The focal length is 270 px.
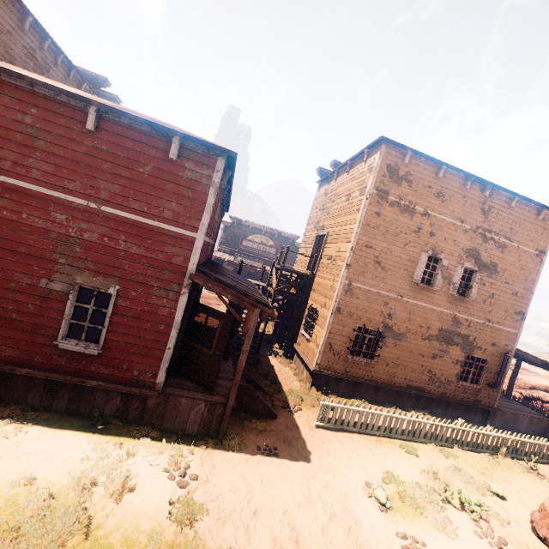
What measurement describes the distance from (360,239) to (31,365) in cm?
1135

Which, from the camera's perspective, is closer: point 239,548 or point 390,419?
point 239,548

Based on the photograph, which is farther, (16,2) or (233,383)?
(16,2)

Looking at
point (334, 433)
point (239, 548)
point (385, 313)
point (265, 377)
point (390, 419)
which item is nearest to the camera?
point (239, 548)

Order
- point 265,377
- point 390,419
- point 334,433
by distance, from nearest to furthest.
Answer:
1. point 334,433
2. point 390,419
3. point 265,377

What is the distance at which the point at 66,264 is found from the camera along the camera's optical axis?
627cm

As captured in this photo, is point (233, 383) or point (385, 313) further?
point (385, 313)

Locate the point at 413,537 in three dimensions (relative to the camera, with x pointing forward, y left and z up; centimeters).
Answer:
(592, -301, -567)

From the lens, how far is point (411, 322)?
12602 millimetres

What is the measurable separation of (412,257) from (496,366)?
7.41 meters

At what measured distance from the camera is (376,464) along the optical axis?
8.18 metres

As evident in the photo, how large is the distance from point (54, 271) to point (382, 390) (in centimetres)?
1316

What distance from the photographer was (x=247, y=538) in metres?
4.93

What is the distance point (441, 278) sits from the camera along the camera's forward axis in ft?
41.3

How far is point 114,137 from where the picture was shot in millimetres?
6188

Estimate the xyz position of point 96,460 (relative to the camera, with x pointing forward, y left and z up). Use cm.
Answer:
(543, 352, -367)

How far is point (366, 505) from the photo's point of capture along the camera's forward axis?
21.3 ft

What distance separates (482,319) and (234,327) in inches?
472

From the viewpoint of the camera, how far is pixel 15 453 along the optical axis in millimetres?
5285

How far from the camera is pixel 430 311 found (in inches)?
501

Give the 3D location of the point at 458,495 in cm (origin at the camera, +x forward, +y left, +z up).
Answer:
(781, -524, -629)

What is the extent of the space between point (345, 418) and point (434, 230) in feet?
29.2

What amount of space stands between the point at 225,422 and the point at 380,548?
4115 millimetres
